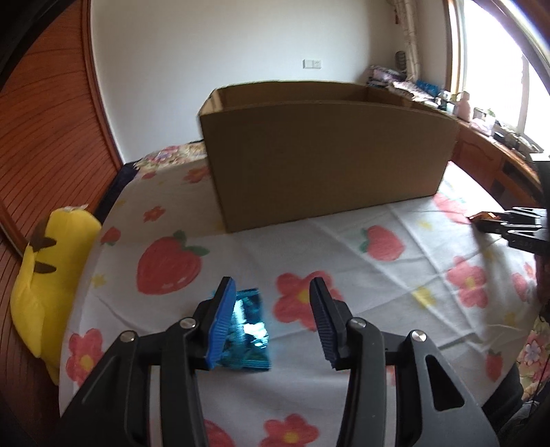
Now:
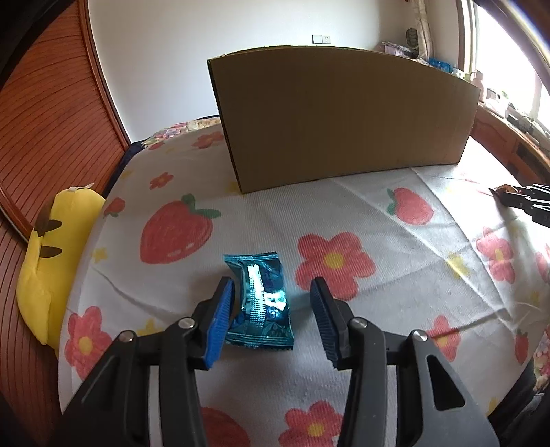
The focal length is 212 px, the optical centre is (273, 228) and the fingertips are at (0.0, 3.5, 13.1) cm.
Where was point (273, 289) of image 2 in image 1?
[254, 321]
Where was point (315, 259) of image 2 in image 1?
[291, 295]
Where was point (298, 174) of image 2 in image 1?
[278, 216]
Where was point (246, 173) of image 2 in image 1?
[232, 216]
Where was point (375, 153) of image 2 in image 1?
[350, 194]
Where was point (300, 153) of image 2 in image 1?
[280, 199]
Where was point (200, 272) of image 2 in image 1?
[191, 304]
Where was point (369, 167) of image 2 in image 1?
[346, 206]
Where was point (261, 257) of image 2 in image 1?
[244, 293]
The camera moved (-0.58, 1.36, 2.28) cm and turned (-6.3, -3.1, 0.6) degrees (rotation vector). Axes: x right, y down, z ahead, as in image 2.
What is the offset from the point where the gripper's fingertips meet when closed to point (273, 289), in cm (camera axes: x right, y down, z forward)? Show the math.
In image 1: (254, 321)
Lens distortion: small
Corrected for the turn = (254, 321) rotated by (6.3, 3.1, -0.6) degrees = (267, 294)
Shift in x = 267 − 273 = -6 px, too small to triangulate
Depth by eye ≈ 11.7 cm
Right of the camera = (x − centre x) × depth / focal length = (273 − 273) × 11.7 / 212 = 0.0 cm
Down from the camera = (y − centre y) × depth / focal length = (289 − 228) × 11.7 / 212 = 3.4 cm
Offset = (right, down, depth) − fingertips = (0.0, 3.4, 11.7) − (0.0, 3.5, 13.1) = (0.0, -0.1, -1.4) cm
Between the fingers? yes
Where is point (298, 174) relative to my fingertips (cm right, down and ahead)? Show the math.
In image 1: (278, 216)
Lens distortion: too large to triangulate
Depth by eye ≈ 18.7 cm
Right of the camera = (x − centre x) × depth / focal length = (298 − 273) × 18.7 / 212 = 2.2 cm
Down from the camera = (y − centre y) × depth / focal length = (174 − 228) × 18.7 / 212 = -4.8 cm
Offset = (right, down, depth) − fingertips = (2.2, -4.8, 18.7) − (0.0, 3.5, 13.1) = (2.2, -8.3, 5.6) cm
Between the fingers? no
